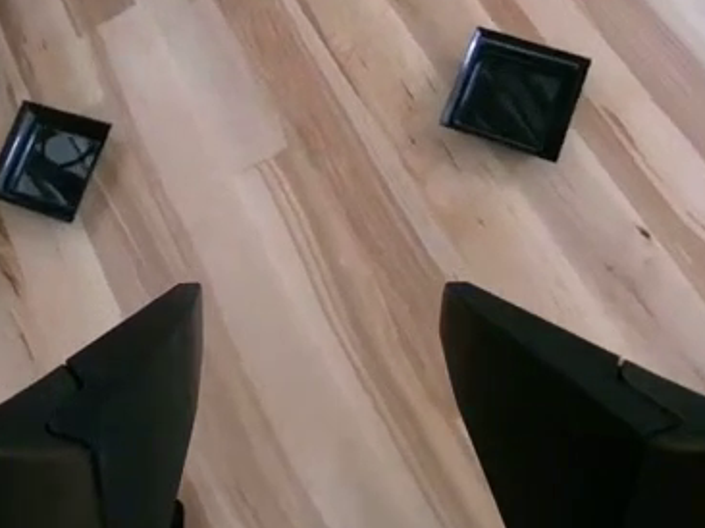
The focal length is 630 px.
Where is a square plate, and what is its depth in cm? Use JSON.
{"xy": [56, 139], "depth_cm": 37.0}
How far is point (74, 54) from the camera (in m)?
0.401
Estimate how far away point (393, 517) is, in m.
0.299
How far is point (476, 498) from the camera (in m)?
0.295
